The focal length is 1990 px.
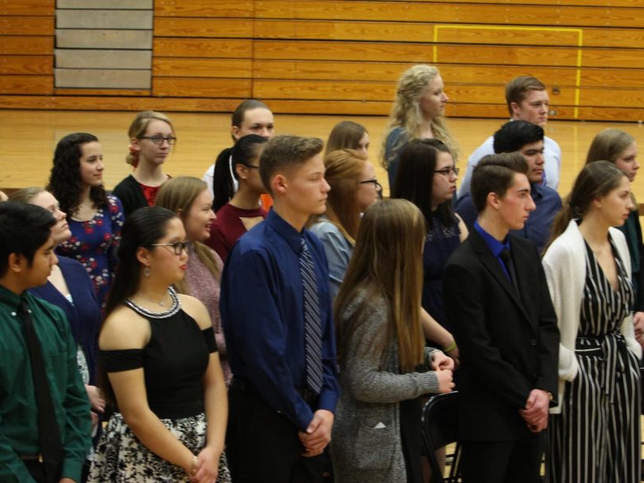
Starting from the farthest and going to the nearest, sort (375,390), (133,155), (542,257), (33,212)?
(133,155), (542,257), (375,390), (33,212)

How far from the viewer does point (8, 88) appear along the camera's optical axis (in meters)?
25.8

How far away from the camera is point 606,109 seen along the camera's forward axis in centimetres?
2602

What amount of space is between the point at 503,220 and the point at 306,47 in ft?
63.8

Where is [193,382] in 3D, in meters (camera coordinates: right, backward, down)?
(-0.34, -5.29, 0.38)

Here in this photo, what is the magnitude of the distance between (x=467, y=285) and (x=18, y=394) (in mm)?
1991

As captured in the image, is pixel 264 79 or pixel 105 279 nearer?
pixel 105 279

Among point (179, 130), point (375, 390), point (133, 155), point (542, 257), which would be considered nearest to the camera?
point (375, 390)

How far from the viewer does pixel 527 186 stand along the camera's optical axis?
664cm

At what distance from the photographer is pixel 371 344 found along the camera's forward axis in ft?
19.6

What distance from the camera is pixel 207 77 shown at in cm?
2603

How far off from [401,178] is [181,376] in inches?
98.8

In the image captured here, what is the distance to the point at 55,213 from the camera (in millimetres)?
6354

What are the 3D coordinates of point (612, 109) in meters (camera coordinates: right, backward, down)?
(3.79, -26.01, -1.72)

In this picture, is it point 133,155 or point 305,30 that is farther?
point 305,30

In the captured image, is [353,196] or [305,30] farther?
[305,30]

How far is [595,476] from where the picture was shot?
267 inches

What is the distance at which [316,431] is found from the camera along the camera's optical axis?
5.50 meters

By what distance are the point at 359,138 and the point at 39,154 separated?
30.0ft

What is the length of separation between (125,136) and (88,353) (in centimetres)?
1526

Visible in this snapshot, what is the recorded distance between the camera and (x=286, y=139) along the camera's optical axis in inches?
226

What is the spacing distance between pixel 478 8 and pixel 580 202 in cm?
1907

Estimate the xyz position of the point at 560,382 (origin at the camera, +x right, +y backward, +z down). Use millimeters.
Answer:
(797, -6654, 472)
